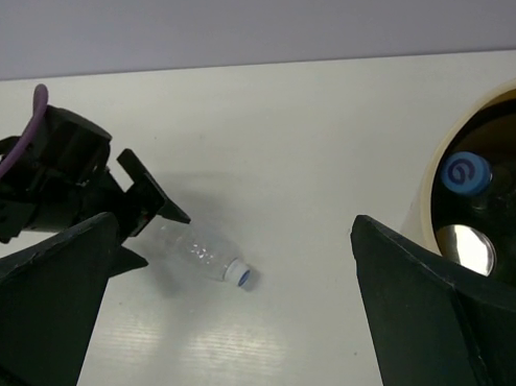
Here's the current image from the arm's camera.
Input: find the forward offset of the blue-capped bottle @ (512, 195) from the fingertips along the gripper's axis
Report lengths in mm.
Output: That'd be 112 millimetres.
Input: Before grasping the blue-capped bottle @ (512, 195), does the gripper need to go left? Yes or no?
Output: No.
